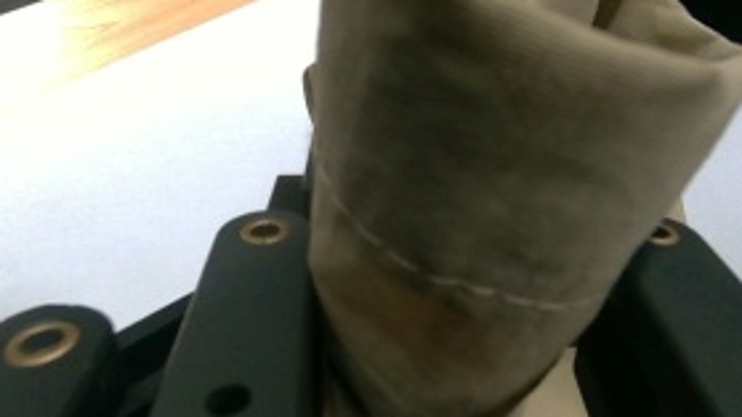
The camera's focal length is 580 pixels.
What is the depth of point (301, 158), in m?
0.352
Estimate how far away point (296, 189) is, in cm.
10.3
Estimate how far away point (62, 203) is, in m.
0.300
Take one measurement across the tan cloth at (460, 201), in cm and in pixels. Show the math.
Actual span ≈ 3.8 cm
Edge pixels: (315, 201), (671, 201)
Apparent span = 671 − 315 = 356 px
